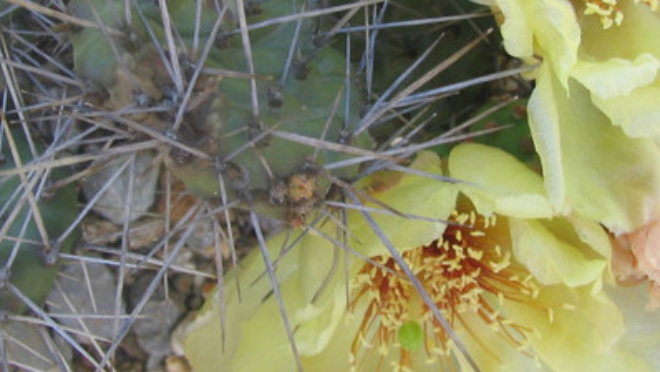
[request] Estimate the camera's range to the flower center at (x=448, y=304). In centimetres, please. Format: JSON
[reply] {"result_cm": 23.7}
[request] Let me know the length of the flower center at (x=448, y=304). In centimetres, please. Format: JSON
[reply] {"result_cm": 2.8}
